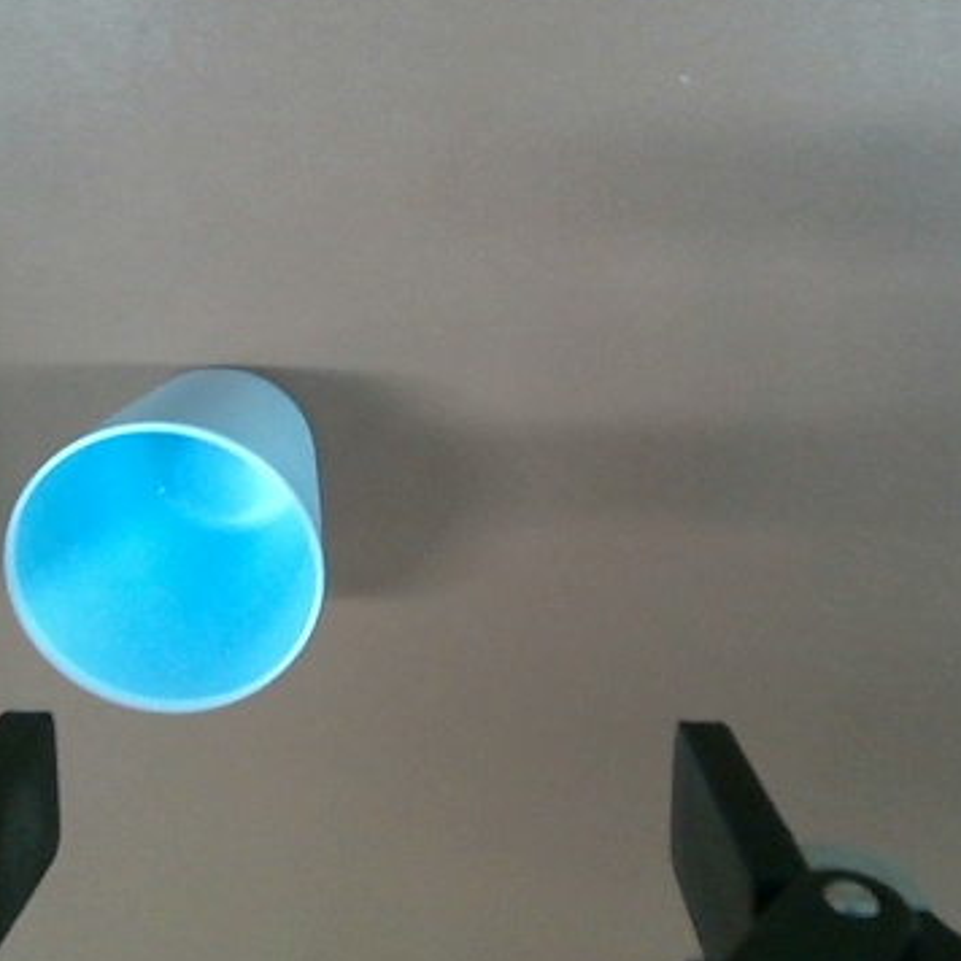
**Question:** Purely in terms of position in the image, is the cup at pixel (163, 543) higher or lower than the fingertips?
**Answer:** Higher.

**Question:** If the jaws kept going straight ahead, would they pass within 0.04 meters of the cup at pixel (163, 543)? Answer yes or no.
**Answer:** No.

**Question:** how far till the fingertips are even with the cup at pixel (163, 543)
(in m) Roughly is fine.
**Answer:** 0.16

